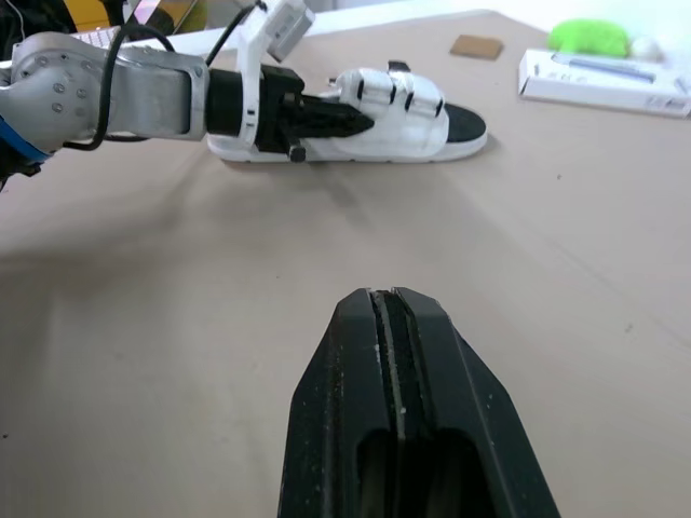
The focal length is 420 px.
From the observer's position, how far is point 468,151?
0.39 m

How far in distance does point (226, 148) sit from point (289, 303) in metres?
0.17

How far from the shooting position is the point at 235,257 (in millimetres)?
295

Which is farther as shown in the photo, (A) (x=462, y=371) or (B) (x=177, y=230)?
(B) (x=177, y=230)

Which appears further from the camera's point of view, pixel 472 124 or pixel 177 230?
pixel 472 124

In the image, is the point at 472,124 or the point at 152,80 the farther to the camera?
the point at 472,124

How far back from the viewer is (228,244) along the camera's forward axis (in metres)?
0.30

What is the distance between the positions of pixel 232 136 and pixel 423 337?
0.962ft

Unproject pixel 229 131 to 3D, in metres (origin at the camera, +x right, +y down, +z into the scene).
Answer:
(-0.086, -0.094, 0.319)

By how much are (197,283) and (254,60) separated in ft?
0.52

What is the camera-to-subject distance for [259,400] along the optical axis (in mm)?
216

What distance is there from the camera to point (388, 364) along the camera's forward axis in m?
0.07

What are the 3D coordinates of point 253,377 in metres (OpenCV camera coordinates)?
(-0.048, 0.064, 0.226)

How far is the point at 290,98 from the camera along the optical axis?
1.044 ft

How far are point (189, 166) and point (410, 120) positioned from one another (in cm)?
19.7

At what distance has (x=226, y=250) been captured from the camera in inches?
11.81

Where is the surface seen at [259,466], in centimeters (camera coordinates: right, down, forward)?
(-3.8, 9.5, 19.3)

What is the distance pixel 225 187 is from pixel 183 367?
17.2cm

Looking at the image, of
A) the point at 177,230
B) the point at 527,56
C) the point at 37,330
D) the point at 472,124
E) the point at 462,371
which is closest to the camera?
the point at 462,371

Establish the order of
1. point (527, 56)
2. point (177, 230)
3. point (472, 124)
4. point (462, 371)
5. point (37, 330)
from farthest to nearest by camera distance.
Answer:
1. point (527, 56)
2. point (472, 124)
3. point (177, 230)
4. point (37, 330)
5. point (462, 371)

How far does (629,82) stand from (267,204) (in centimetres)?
44.4

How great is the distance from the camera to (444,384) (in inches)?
2.45

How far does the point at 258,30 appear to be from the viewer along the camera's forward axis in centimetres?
28.5
